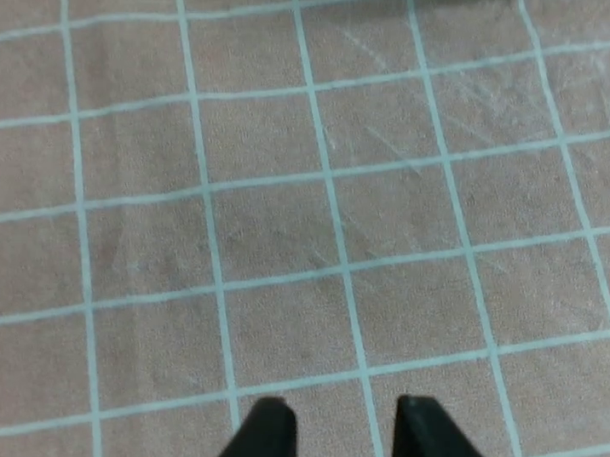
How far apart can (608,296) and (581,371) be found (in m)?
0.032

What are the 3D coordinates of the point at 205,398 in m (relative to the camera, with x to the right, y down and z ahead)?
(-0.035, 0.060, 0.271)

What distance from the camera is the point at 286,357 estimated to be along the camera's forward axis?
0.907ft

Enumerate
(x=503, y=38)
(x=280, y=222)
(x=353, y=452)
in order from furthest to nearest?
(x=503, y=38)
(x=280, y=222)
(x=353, y=452)

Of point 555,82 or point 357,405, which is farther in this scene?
point 555,82

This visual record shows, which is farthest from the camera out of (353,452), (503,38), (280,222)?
(503,38)

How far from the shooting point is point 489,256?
0.952 feet

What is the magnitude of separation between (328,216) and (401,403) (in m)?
0.186

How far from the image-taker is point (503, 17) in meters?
0.328

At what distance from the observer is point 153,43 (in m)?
0.322

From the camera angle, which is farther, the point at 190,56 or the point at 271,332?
the point at 190,56

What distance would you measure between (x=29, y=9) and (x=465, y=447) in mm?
293

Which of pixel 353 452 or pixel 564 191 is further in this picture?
pixel 564 191

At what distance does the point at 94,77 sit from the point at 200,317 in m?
0.110

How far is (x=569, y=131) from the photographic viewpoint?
310 mm

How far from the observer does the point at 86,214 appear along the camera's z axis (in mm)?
296

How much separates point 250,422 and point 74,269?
201 millimetres

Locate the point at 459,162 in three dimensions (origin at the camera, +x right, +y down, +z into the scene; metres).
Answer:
(0.062, -0.026, 0.305)

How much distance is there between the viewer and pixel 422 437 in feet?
0.322

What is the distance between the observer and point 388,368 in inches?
10.83

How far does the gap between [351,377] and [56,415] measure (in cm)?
10.4

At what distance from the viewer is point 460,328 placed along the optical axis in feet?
0.919

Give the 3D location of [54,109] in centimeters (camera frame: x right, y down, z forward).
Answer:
(-9.9, -4.7, 31.2)
